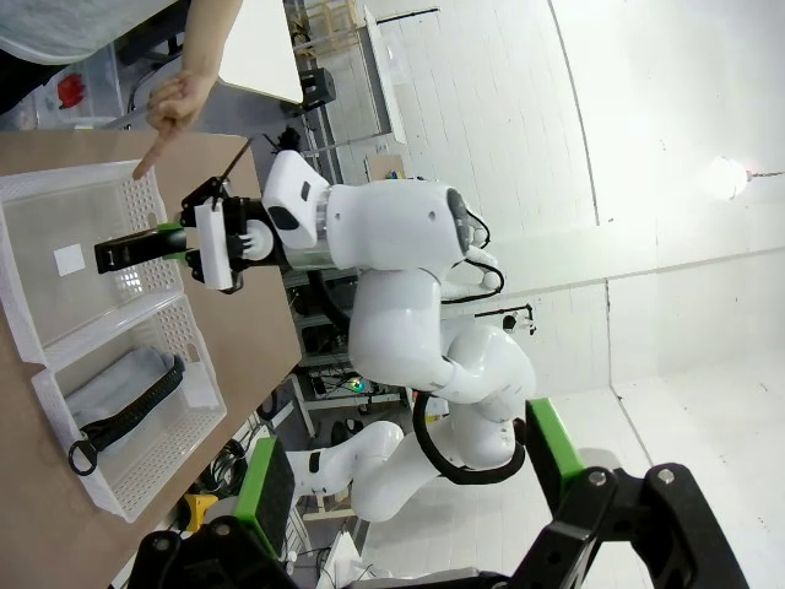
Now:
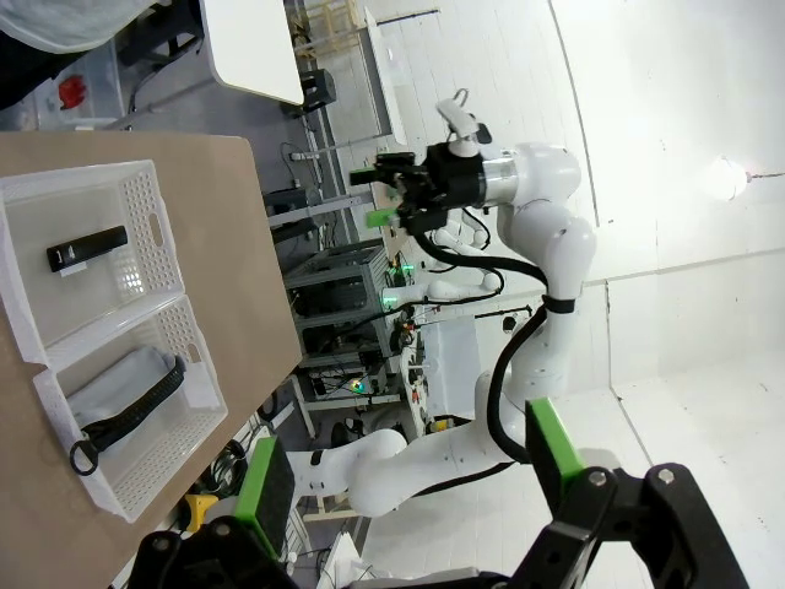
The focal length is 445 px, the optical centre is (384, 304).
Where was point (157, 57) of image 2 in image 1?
[156, 56]
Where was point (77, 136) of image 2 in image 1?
[76, 135]
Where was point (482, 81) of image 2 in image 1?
[482, 81]
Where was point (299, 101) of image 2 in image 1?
[299, 100]
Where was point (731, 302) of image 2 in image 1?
[731, 301]
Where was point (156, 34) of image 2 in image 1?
[155, 34]
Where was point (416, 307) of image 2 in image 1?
hidden
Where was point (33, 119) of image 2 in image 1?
[32, 118]
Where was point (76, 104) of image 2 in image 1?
[75, 103]
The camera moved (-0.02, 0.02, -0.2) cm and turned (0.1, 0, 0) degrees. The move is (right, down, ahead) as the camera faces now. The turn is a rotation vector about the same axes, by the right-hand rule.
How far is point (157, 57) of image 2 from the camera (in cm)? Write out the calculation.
Match in image 1: (156, 56)
Lens distortion: too large to triangulate
Estimated depth ≈ 165.0 cm
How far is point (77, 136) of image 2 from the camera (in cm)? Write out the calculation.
Match in image 1: (76, 135)
Lens distortion: too large to triangulate
Estimated depth ≈ 51.9 cm
